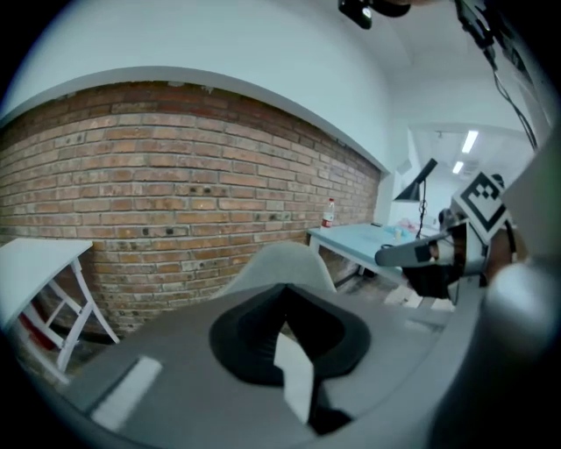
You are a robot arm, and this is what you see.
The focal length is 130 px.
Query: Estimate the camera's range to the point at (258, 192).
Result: Depth: 25.6 inches.
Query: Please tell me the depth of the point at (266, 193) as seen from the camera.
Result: Estimated at 26.6 inches.
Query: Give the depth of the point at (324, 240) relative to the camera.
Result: Roughly 30.6 inches.
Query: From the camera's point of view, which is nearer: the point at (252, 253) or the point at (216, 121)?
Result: The point at (216, 121).
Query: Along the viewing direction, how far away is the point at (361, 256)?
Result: It's 22.6 inches away.
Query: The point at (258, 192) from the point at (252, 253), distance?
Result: About 13.2 inches, straight-line.
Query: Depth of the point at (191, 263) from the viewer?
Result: 21.4 inches, roughly.
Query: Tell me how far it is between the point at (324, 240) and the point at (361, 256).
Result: Around 9.6 inches, point to point.
